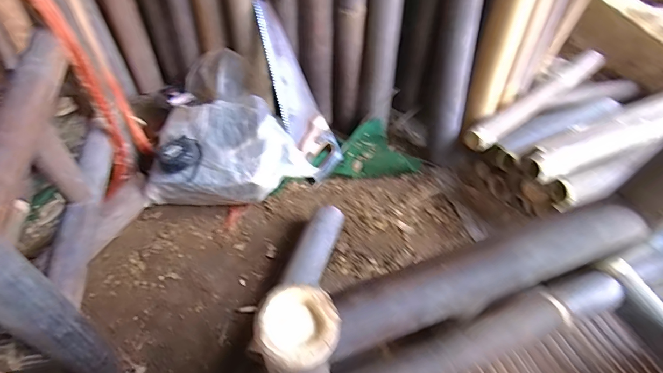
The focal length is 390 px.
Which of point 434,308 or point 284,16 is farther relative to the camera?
point 284,16

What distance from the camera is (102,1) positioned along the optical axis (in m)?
1.013

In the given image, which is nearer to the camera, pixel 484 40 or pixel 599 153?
pixel 599 153

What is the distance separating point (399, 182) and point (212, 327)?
581 mm

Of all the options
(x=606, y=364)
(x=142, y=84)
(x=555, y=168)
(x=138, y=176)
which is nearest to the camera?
(x=606, y=364)

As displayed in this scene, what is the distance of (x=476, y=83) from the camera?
1.016 metres

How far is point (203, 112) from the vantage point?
37.54 inches

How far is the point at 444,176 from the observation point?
3.529 feet

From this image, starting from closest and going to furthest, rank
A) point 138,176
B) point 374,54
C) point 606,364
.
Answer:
point 606,364
point 138,176
point 374,54

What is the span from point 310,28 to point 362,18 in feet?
0.442

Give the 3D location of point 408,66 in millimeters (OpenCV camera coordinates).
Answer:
(223, -351, 1130)

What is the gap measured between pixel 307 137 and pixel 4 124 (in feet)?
2.123

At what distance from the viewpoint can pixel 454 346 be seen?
0.492 metres

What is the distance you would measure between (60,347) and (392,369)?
45.7cm

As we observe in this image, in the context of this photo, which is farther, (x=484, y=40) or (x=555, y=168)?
(x=484, y=40)

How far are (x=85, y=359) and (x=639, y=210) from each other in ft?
2.563

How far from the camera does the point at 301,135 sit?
1.000 meters

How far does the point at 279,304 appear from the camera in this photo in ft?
1.147

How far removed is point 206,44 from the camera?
1052mm

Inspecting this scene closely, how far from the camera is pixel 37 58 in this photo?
0.543 metres

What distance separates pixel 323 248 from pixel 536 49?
2.466 ft

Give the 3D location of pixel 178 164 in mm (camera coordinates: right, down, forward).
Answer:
(-346, -49, 854)

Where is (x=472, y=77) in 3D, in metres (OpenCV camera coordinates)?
(0.350, -0.274, 0.983)
